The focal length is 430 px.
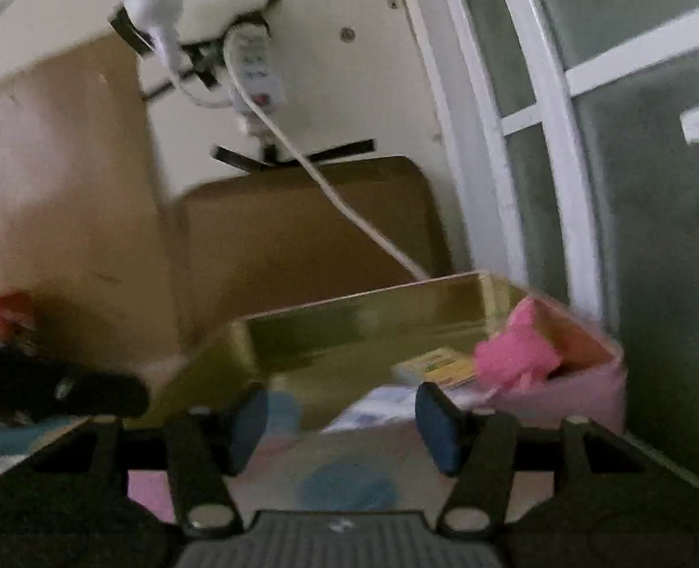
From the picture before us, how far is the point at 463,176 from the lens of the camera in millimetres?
567

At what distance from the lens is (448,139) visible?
22.52 inches

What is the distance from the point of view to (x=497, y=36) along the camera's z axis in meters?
0.44

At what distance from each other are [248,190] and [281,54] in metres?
0.21

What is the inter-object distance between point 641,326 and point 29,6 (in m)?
0.95

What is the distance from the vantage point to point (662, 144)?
0.22 meters

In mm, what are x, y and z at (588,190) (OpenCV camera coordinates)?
(206, -80, 323)

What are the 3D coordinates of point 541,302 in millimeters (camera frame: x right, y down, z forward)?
(146, 14, 305)

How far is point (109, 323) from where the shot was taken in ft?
1.82

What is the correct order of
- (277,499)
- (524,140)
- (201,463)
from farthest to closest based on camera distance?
(524,140)
(277,499)
(201,463)

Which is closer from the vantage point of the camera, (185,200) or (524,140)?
(524,140)

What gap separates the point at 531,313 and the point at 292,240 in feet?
1.07

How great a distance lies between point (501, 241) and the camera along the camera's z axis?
57.9cm

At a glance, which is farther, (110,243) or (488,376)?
(110,243)

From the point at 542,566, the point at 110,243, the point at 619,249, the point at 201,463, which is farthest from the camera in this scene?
the point at 110,243

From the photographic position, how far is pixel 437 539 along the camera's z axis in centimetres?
5.3

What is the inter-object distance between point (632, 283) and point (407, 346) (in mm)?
251

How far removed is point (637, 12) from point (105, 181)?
63.3 centimetres

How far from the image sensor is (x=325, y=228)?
1.791ft

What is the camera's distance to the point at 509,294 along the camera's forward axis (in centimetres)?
39.5

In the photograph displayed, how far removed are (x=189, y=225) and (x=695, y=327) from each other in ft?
1.85

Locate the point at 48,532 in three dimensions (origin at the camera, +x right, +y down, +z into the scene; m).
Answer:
(-0.044, 0.036, 0.043)

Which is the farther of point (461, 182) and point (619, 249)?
point (461, 182)
